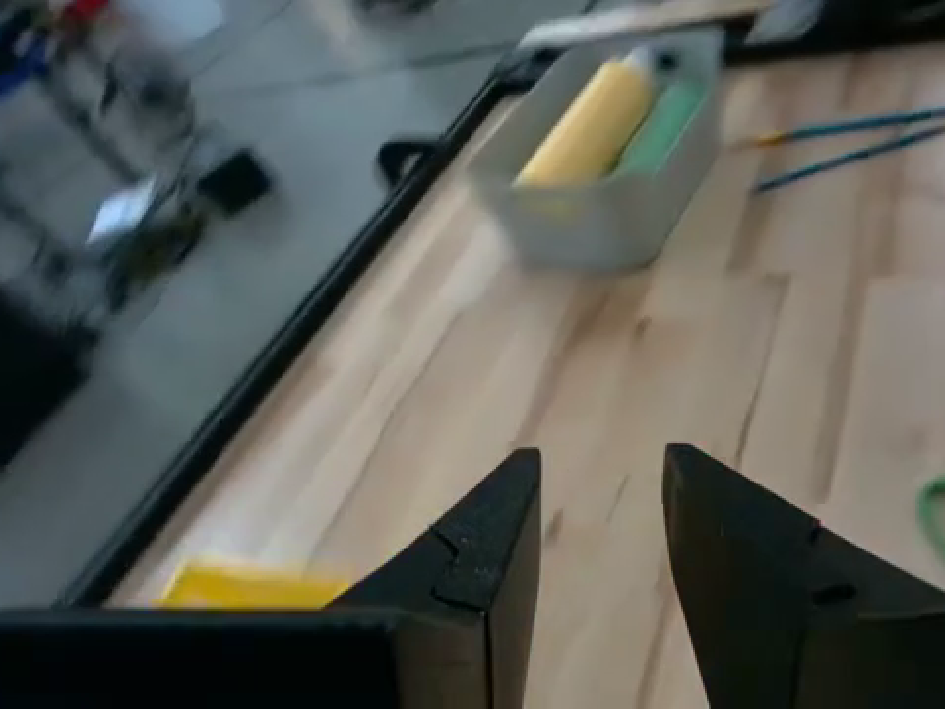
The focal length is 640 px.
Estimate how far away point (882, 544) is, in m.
0.276
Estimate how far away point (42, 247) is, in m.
3.090
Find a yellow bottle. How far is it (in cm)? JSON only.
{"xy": [579, 150], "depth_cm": 44.2}
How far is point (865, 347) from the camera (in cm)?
34.5
